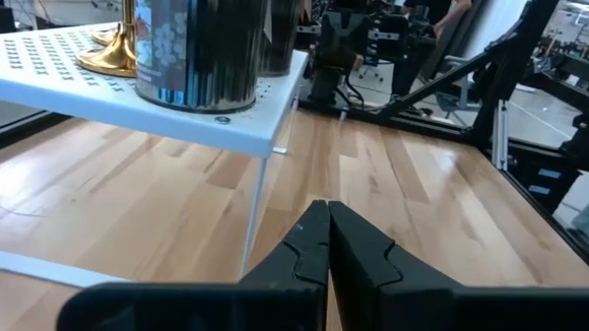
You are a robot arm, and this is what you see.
Camera distance of pixel 126,28? (Unit: inches)
=> 9.1 inches.
Could you figure out which of pixel 555,5 and pixel 484,126 is farther away?
=> Pixel 484,126.
Report the depth value at pixel 366,11. (Unit: inches)
=> 20.1 inches.
How far is it from pixel 474,37 over to pixel 478,220? (Unit: inches)
=> 153.8 inches.
Would pixel 94,219 be farther from the viewpoint than pixel 474,37?
=> No.
